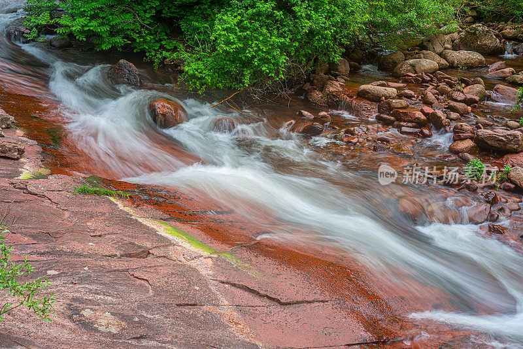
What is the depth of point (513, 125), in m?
7.855
